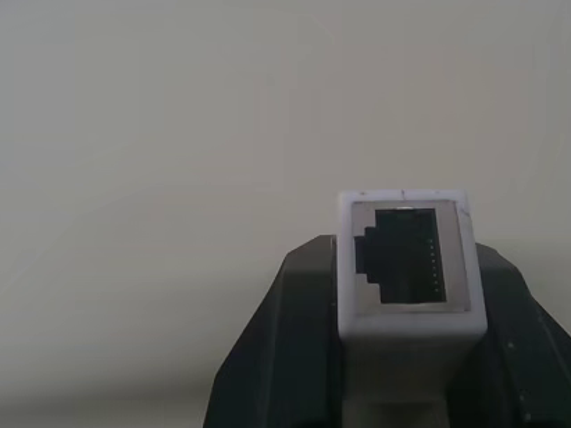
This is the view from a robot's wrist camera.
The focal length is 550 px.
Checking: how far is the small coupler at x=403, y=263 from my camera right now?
7.1 cm
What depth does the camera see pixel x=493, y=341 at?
6.4 cm
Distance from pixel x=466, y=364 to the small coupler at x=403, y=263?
1.6 cm
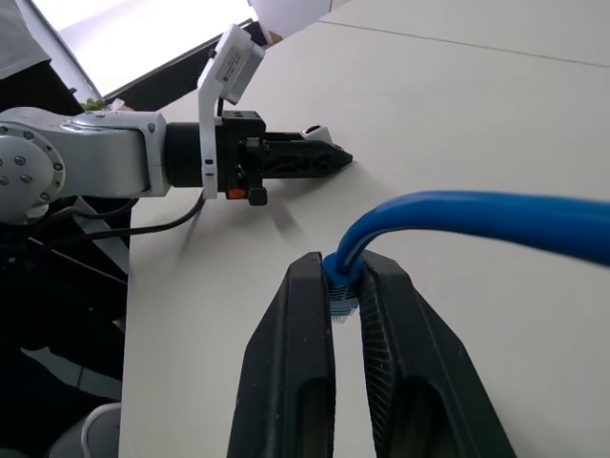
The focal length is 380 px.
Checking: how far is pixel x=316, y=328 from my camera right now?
6.5 cm
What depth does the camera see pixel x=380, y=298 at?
7.2 cm
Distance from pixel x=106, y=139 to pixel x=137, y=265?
12.0 cm
